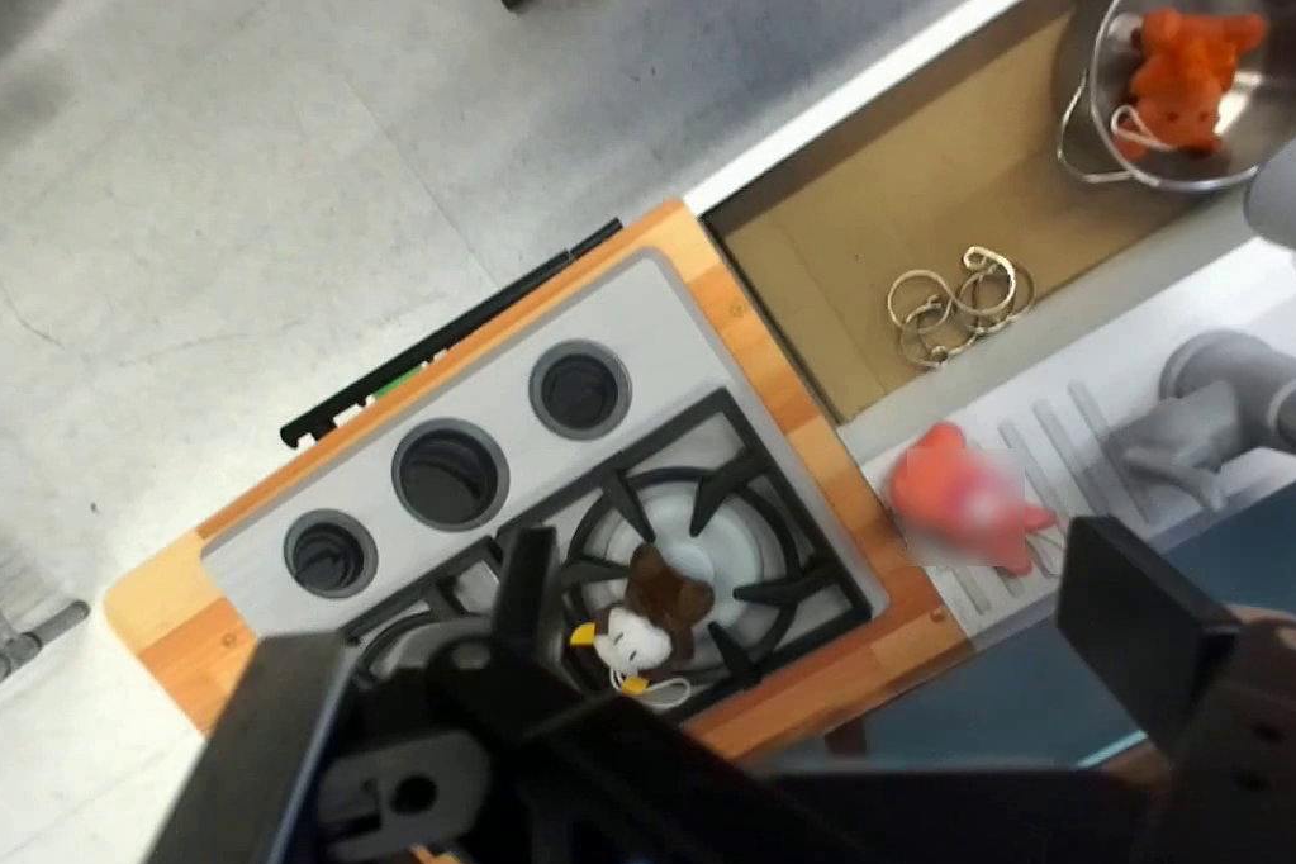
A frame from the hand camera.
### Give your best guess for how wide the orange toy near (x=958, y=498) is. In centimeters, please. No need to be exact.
4 cm

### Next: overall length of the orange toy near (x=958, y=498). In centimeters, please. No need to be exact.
8 cm

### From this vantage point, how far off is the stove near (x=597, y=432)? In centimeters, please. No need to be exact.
44 cm

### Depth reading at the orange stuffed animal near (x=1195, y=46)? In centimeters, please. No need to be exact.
44 cm

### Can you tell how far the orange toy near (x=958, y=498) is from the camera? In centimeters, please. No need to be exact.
43 cm

